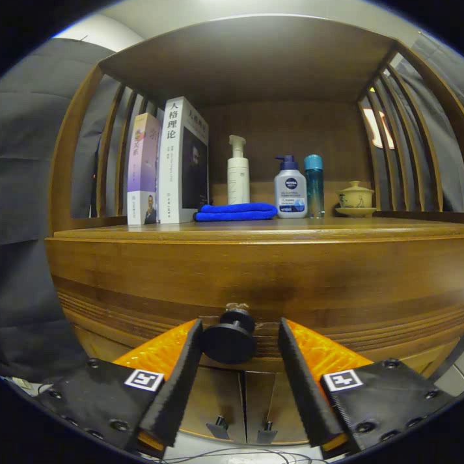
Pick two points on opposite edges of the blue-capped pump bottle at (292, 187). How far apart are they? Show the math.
Real size ≈ 6.0 cm
Opposite edges: (274, 187), (306, 187)
Size in pixels = 306 - 274 = 32 px
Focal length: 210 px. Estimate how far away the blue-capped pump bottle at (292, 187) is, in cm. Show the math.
Depth = focal length * real size / size in pixels = 210 * 6.0 / 32 = 39.4 cm
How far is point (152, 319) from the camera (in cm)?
18.0
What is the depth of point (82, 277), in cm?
19.4
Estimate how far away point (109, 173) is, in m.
0.319
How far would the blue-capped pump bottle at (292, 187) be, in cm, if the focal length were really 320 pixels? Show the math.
Depth = focal length * real size / size in pixels = 320 * 6.0 / 32 = 60.0 cm
